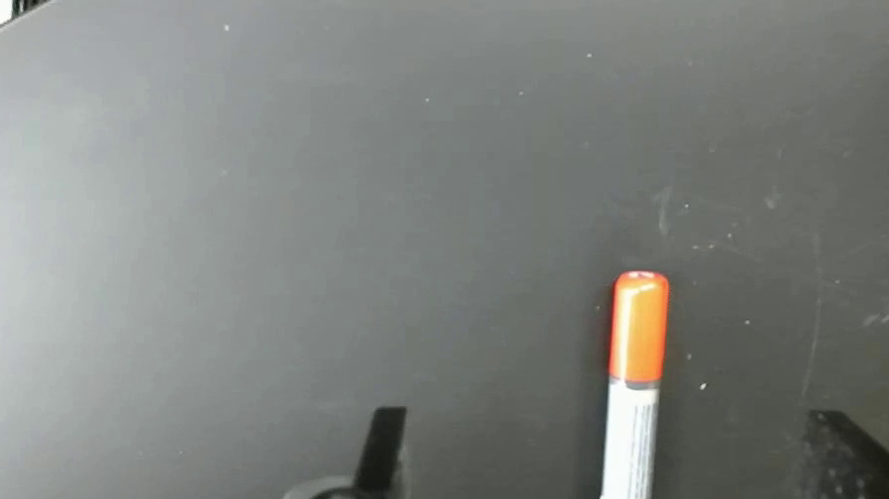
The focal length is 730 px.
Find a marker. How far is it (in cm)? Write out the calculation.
Location: (638, 332)
Edges: (607, 429), (655, 433)
Span in pixels = √((655 - 607)² + (433 - 429)²) = 48 px
Actual span ≈ 1.7 cm
Depth = focal length · actual span / span in pixels = 730 · 1.7 / 48 = 25.9 cm
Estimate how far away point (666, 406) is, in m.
0.275
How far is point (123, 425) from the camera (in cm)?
27.0
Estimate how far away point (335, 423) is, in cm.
27.3
